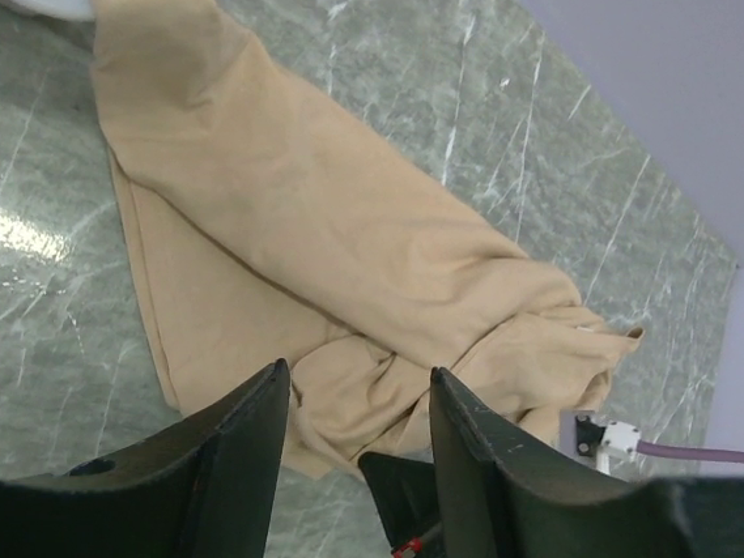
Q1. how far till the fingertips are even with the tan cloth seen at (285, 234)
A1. 0.195 m forward.

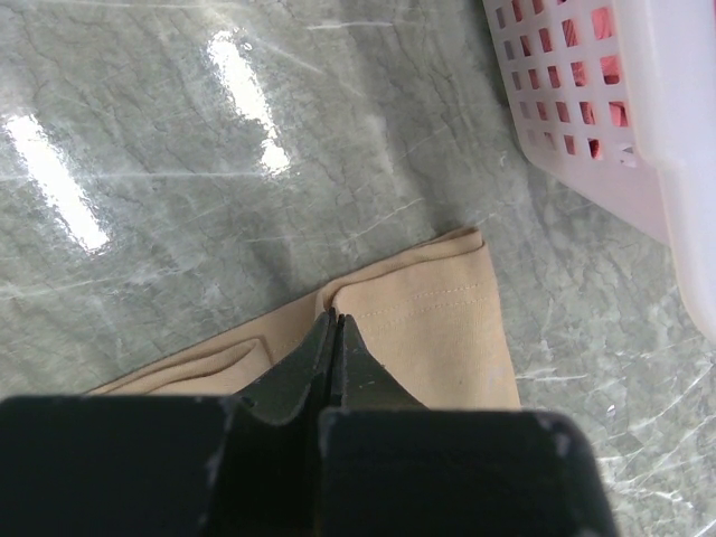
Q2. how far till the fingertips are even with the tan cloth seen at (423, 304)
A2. 0.024 m forward.

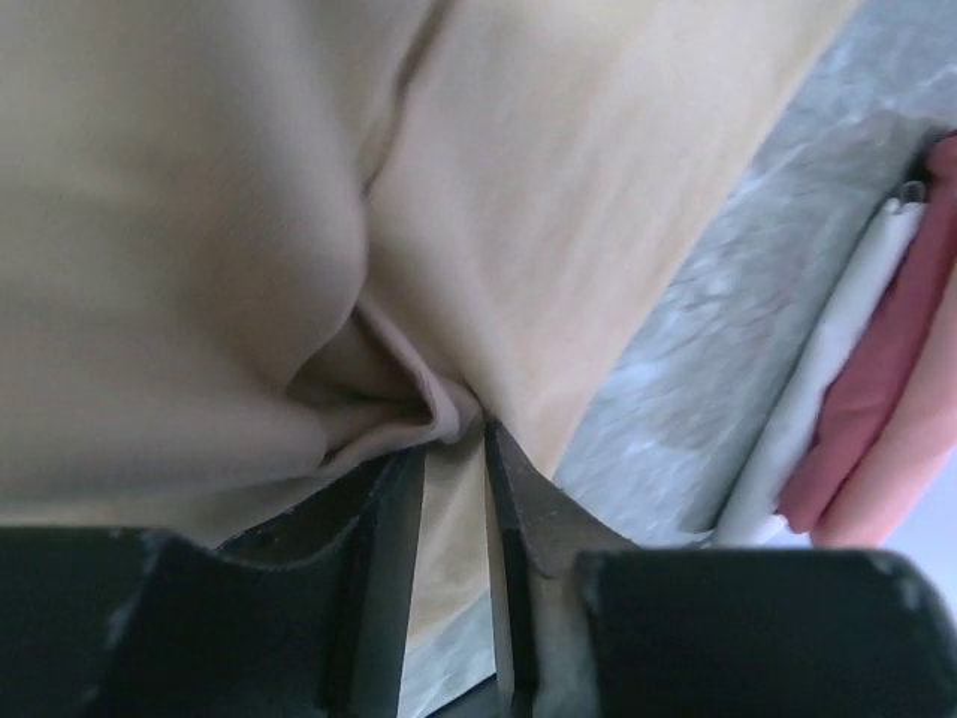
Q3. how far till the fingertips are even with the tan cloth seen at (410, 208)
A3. 0.019 m forward.

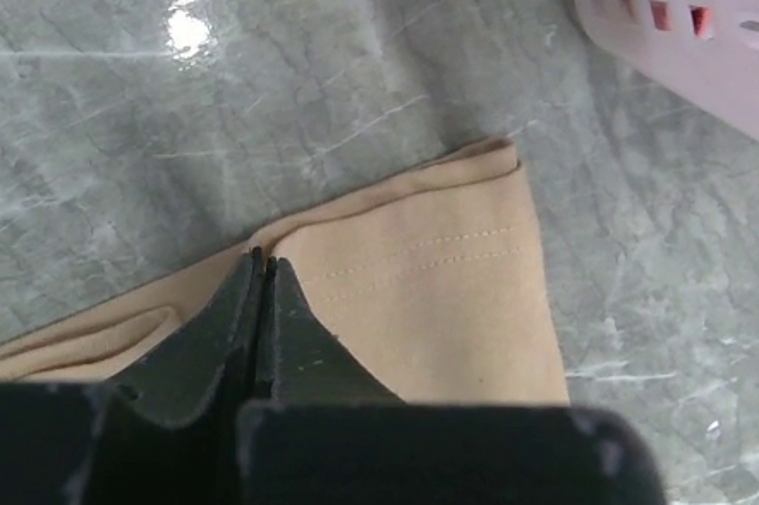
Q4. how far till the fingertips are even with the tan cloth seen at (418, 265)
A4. 0.020 m forward.

